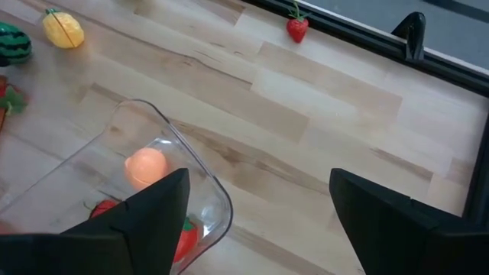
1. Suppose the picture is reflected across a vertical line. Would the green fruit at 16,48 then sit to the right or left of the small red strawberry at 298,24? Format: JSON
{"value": "right"}
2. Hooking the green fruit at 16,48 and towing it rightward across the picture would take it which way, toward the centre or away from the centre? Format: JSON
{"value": "toward the centre"}
